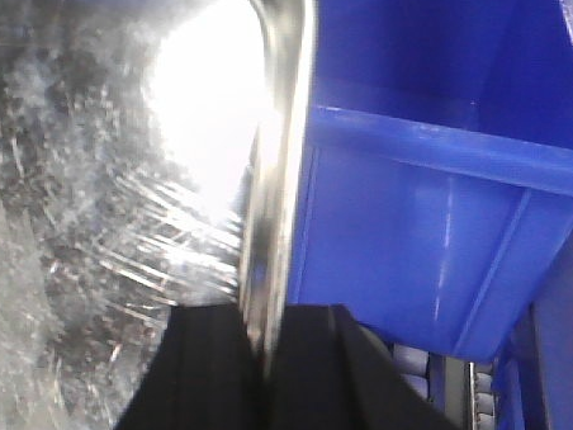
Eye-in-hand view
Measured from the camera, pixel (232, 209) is 153 millimetres away.
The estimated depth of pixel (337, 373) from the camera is 97 millimetres.
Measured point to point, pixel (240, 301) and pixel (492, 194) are 234 millimetres apart.
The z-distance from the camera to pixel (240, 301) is 127 millimetres.
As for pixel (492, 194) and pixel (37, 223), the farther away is pixel (492, 194).
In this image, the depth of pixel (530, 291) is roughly 388 millimetres.
